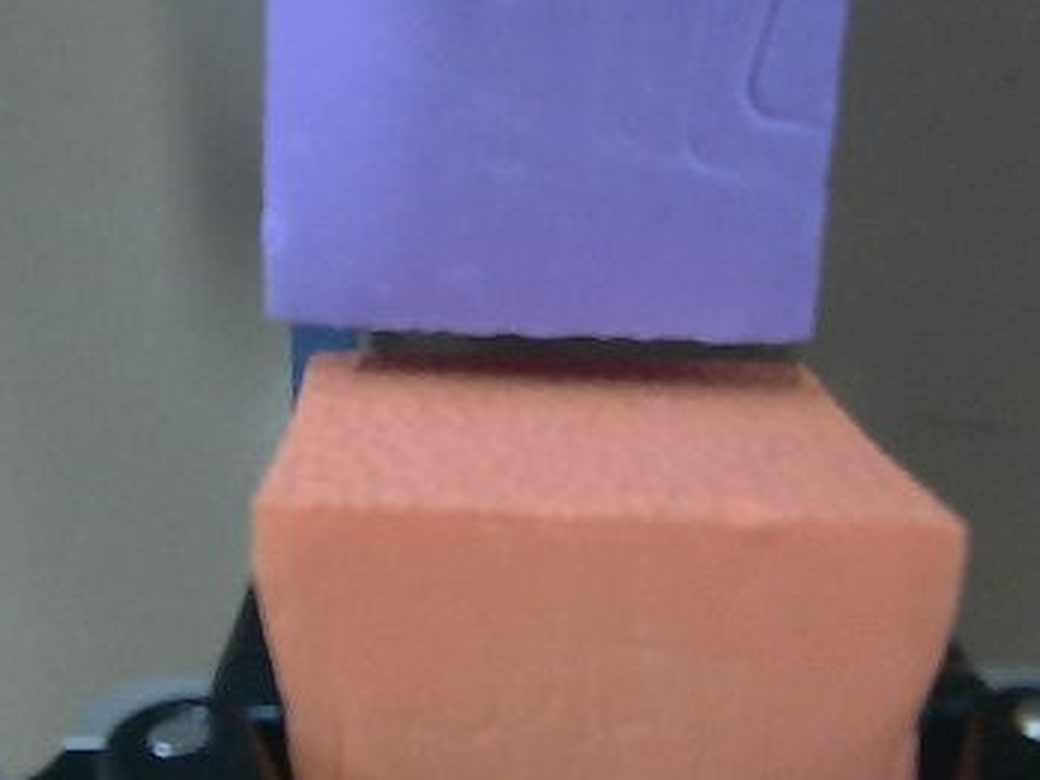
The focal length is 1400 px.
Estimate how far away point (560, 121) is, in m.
0.141
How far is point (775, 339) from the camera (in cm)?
14.4
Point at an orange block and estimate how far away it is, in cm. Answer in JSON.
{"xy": [599, 650], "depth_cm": 11.7}
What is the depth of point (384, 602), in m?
0.116
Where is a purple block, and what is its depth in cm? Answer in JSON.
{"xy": [554, 40], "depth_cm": 14.0}
